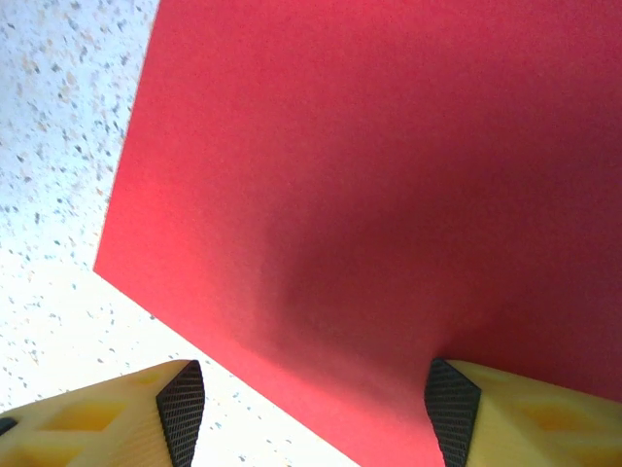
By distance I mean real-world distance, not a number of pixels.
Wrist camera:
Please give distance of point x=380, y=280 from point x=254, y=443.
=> 6.9cm
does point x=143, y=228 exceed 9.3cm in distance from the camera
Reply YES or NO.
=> YES
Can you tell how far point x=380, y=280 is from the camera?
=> 9.4cm
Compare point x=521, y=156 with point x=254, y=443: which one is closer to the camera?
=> Point x=521, y=156
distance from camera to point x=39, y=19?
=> 12.2cm
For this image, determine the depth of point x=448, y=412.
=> 8.2cm
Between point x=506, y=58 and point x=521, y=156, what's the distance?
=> 2.0cm
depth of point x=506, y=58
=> 7.5cm
